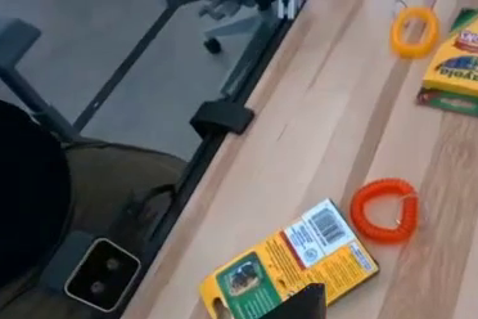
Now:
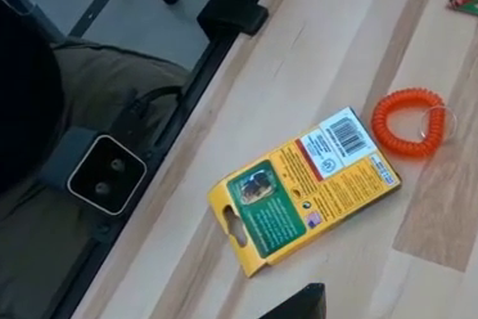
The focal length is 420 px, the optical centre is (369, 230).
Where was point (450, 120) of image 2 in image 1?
[422, 206]
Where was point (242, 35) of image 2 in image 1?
[230, 135]
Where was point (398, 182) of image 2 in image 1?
[377, 268]
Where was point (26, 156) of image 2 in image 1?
[27, 247]
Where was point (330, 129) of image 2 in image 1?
[312, 220]
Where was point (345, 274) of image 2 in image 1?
out of view
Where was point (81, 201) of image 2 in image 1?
[75, 301]
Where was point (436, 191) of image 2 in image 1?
[412, 274]
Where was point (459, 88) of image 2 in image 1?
[429, 175]
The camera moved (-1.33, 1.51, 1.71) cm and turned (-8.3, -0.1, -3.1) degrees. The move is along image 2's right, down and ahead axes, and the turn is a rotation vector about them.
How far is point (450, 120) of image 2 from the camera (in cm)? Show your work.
Match in image 1: (422, 206)
Lens distortion: small
Without the rotation = (422, 206) rotated by (8.3, 0.1, 3.1) degrees = (427, 147)
Shift in y = 147 - 120 = 27 px
Pixels from centre = 147 - 230 = -83 px
Depth = (focal length * move down - pixels from centre * move ahead) / shift = (420 * 1.51 - (-83) * 1.71) / 27 = (634.2 - (-141.93)) / 27 = 776.13 / 27 = 28.7 cm
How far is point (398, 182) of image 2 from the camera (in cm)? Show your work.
Match in image 1: (377, 268)
Lens distortion: small
Without the rotation = (377, 268) rotated by (8.3, 0.1, 3.1) degrees = (377, 207)
Shift in y = 207 - 182 = 25 px
Pixels from centre = 207 - 230 = -23 px
Depth = (focal length * move down - pixels from centre * move ahead) / shift = (420 * 1.51 - (-23) * 1.71) / 25 = (634.2 - (-39.33)) / 25 = 673.53 / 25 = 26.9 cm
